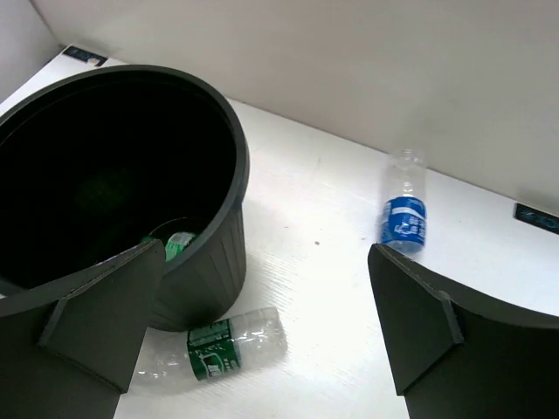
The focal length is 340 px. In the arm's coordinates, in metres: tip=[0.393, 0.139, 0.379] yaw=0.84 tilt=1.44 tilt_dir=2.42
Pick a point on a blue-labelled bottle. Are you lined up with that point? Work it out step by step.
Blue-labelled bottle: at (403, 218)
Spot straight below the gripper: (280, 369)
Error right in the picture ≈ 0.178 m
Error up in the picture ≈ 0.193 m
Picture right, in the arm's axes = (cos(yaw), sin(yaw)) = (cos(0.84), sin(0.84)) = (0.667, 0.745)
Picture up, in the arm's axes = (-sin(yaw), cos(yaw)) = (-0.745, 0.667)
Move = error right * picture right + error up * picture up = 0.178 * (0.667, 0.745) + 0.193 * (-0.745, 0.667) = (-0.025, 0.261) m
Goal = tip + move = (0.393, 0.139) + (-0.025, 0.261) = (0.368, 0.400) m
Length of the move = sqrt((-0.025)^2 + 0.261^2) = 0.262 m
Lined up (within 0.02 m)? 0.262 >= 0.02, so no
